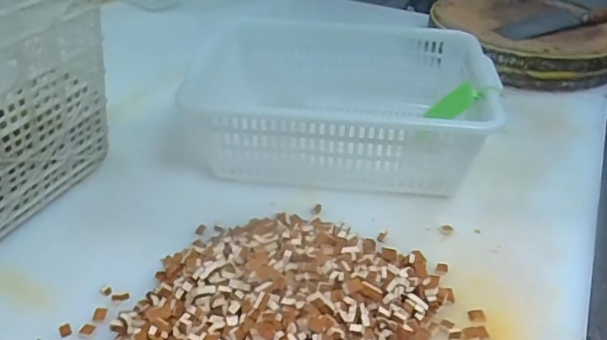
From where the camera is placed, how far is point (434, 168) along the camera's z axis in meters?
0.745

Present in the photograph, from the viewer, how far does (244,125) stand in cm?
69.5

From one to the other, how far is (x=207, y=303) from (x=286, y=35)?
1.684ft

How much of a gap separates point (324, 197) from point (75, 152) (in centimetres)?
34.3

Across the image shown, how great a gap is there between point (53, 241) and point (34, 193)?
0.221 ft

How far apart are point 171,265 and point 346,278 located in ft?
0.661

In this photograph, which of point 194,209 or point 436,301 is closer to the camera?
point 436,301

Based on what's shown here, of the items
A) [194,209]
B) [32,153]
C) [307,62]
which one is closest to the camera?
[32,153]

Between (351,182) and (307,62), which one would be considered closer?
(351,182)

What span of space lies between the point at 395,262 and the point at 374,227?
0.090 m

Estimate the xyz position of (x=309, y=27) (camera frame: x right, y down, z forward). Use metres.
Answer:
(0.011, -0.236, 0.881)

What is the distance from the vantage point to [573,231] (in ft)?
2.292

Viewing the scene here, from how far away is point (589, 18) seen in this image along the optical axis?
0.966 meters

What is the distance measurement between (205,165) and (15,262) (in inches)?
10.60

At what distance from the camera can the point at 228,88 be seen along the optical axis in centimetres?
97.7

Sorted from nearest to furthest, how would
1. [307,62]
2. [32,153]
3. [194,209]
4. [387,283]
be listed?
[387,283] < [32,153] < [194,209] < [307,62]

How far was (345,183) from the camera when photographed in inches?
29.43

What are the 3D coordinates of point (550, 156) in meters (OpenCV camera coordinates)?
(0.389, -0.022, 0.817)

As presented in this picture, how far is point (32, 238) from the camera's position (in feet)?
2.249

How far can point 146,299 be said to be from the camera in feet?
1.904

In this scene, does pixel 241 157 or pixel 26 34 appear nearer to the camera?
pixel 26 34

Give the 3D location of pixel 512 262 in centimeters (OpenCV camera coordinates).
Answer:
(26.2, 11.6, 65.0)

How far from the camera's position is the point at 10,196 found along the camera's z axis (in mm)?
656
